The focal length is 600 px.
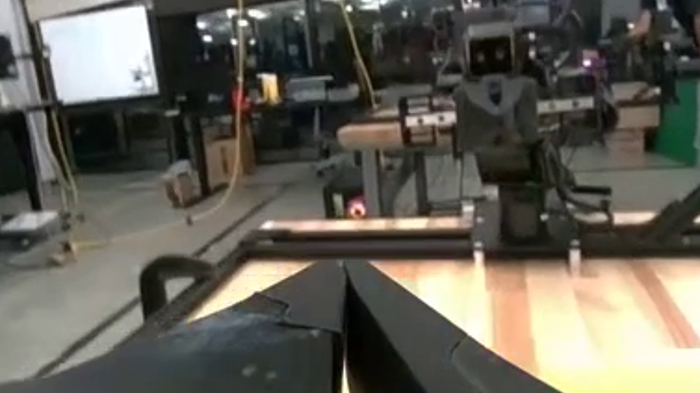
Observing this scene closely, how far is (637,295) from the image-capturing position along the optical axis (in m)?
0.633

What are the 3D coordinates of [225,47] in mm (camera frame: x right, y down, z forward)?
(-1042, -1245, 4901)

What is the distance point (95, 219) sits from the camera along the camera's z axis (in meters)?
4.641

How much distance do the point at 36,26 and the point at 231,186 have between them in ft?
7.235

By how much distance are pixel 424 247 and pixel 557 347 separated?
27.1cm

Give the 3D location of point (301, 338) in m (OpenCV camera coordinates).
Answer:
(-0.006, 0.017, 0.072)

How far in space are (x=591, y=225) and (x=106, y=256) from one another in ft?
11.577

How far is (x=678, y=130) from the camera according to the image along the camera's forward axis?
14.779ft

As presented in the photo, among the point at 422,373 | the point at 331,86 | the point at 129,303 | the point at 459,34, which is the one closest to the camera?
the point at 422,373

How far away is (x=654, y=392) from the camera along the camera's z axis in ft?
1.246

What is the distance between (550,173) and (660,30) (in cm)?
153.0

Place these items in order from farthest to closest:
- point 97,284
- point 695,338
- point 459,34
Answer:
point 97,284 > point 459,34 > point 695,338

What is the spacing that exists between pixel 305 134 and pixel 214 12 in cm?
132.3

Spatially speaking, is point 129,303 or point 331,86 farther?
point 331,86

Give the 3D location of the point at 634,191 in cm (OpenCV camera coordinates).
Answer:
(178.3, -3.2, 402.1)

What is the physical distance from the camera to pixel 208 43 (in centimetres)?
490.9

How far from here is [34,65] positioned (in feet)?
15.991

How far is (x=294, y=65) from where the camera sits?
4883 millimetres

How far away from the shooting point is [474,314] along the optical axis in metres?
0.622

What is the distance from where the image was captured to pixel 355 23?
4.743m

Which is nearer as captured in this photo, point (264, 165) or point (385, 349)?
point (385, 349)

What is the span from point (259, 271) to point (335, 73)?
417.5cm

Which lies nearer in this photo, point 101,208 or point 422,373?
point 422,373
